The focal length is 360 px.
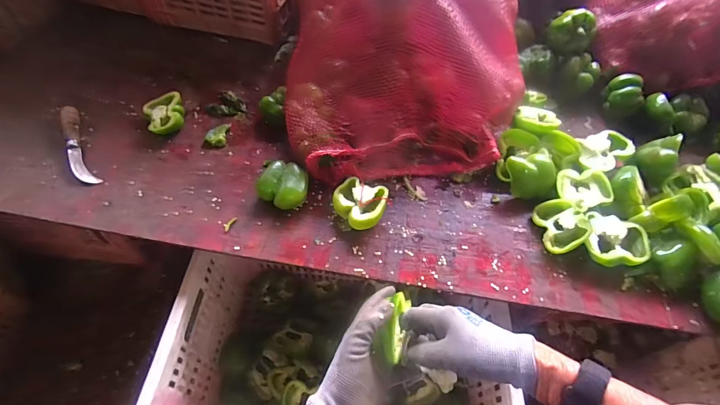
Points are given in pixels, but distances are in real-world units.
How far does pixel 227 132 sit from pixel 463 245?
46.9 cm

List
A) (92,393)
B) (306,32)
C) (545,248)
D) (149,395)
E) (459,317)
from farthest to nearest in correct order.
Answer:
(92,393)
(306,32)
(545,248)
(149,395)
(459,317)

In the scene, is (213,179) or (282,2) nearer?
(213,179)

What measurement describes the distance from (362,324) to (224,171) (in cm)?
39.4

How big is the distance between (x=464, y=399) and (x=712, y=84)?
757mm

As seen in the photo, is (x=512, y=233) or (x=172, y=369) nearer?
(x=172, y=369)

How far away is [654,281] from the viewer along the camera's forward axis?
53.6cm

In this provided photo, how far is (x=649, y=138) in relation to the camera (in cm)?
70.7

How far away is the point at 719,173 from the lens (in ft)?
1.991

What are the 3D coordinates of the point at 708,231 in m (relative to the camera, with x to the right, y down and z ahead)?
(0.507, 0.042, 0.529)

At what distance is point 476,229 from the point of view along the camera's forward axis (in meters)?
0.588

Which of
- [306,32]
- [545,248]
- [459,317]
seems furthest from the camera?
[306,32]

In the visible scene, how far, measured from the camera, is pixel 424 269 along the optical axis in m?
0.536

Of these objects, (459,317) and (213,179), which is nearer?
(459,317)

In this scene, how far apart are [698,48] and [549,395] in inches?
30.26

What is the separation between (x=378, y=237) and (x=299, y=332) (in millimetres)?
311

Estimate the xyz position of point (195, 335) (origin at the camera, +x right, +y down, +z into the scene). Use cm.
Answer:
(-26.7, 21.5, 59.0)

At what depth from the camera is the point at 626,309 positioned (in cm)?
52.6

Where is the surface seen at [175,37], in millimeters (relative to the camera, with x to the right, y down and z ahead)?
(-430, -384, 849)

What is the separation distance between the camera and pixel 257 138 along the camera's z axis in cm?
67.6

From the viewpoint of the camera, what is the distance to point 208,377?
65.7 centimetres

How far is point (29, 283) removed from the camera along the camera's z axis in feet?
2.731

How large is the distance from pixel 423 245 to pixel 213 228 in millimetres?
322
